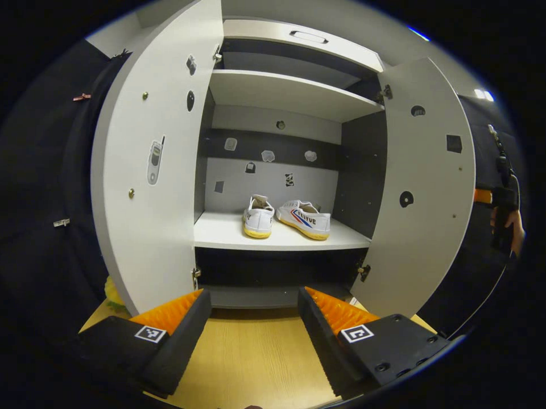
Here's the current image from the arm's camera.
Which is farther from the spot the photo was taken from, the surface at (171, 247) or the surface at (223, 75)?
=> The surface at (223, 75)
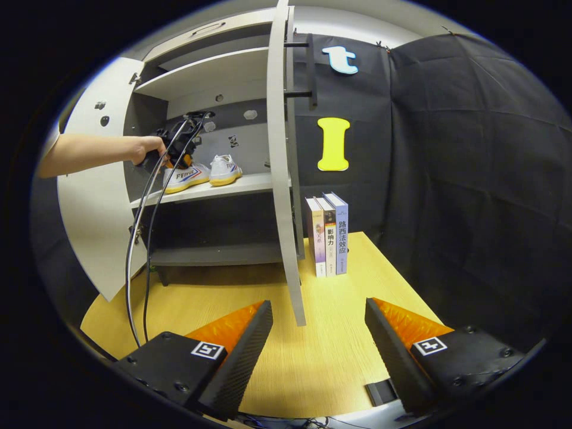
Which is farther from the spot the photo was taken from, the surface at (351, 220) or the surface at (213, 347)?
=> The surface at (351, 220)
